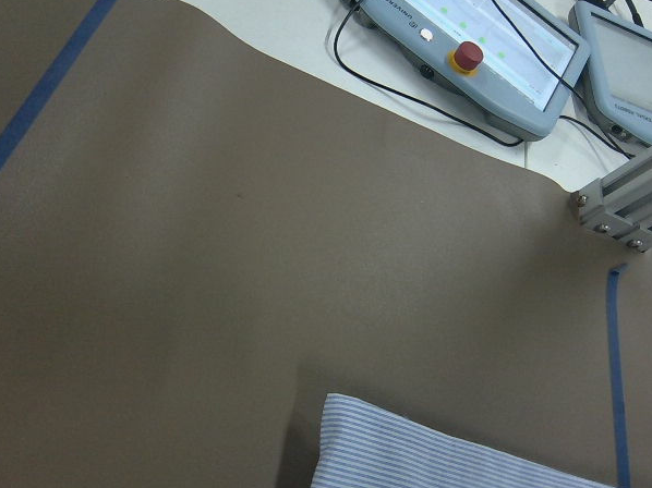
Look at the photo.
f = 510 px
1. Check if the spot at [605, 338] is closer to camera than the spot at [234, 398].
no
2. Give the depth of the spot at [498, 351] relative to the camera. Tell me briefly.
The spot at [498, 351] sits about 31.7 centimetres away.
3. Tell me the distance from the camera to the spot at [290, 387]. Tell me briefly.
The spot at [290, 387] sits about 26.1 centimetres away.
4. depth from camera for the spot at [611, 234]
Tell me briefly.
The spot at [611, 234] sits about 39.2 centimetres away.
